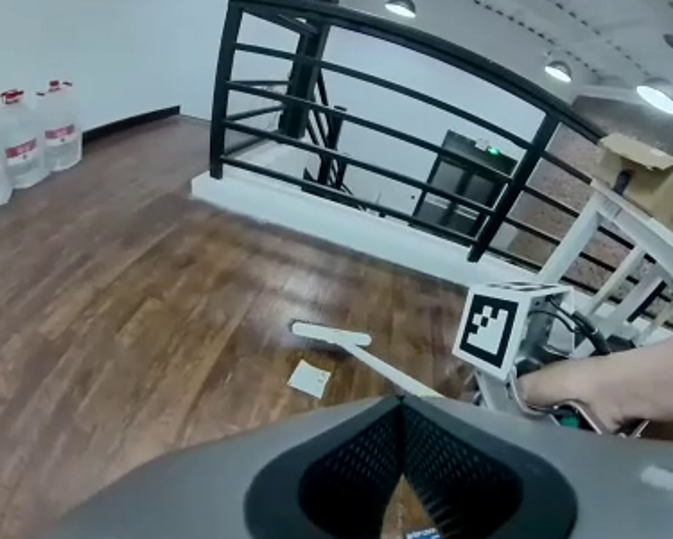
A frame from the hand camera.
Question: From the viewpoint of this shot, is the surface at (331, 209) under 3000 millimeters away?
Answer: Yes.

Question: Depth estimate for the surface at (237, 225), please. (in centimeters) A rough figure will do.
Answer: 126 centimeters.

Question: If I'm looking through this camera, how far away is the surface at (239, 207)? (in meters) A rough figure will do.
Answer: 1.35 meters.

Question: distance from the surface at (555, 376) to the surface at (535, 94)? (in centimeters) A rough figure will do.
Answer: 115 centimeters.

